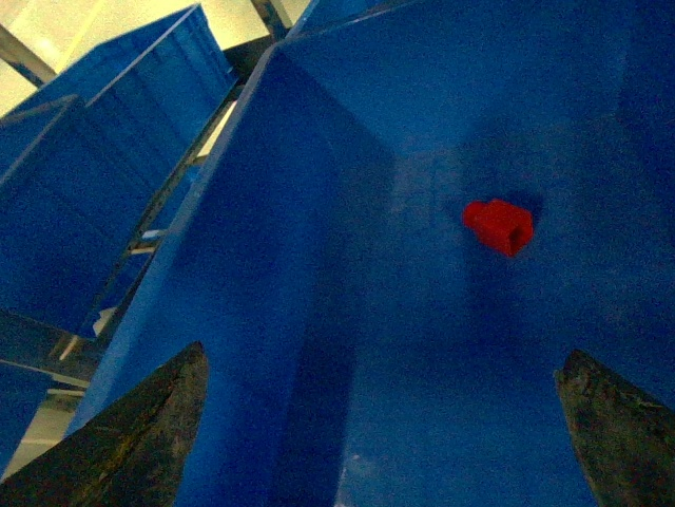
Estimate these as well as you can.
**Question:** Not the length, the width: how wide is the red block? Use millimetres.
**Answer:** 43 mm.

